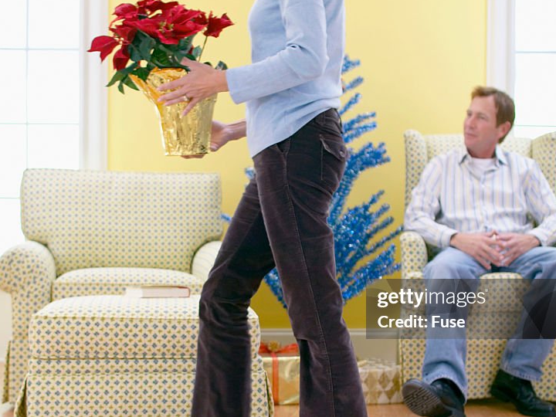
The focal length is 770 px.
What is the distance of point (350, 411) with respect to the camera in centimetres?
155

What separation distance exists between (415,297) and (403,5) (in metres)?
1.62

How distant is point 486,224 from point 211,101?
1.63 metres

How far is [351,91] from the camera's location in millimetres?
3726

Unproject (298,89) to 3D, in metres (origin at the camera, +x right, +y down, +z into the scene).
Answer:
(0.04, -0.24, 1.56)

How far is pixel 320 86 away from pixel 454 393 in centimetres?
130

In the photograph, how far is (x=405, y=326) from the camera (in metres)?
2.81

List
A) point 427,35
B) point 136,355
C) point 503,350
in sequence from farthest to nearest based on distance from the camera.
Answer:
1. point 427,35
2. point 503,350
3. point 136,355

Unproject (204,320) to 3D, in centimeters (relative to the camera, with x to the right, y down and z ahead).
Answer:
(-17, 25, 173)

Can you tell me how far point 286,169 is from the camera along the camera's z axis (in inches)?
60.3

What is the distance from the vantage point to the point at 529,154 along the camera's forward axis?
11.0ft

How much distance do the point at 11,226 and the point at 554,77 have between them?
2832mm

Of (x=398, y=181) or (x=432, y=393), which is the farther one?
(x=398, y=181)

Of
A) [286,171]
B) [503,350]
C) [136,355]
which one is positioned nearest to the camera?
[286,171]

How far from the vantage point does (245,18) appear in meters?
3.70

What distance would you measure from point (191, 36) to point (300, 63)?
0.30 m

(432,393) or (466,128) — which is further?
(466,128)

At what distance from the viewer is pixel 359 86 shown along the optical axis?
3.73m

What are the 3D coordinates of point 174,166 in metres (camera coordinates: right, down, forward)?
(-0.49, -0.20, 3.69)

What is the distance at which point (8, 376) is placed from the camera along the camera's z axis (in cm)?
263

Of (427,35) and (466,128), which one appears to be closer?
(466,128)

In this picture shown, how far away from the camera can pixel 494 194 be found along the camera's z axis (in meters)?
3.03

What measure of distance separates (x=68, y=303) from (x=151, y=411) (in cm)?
39
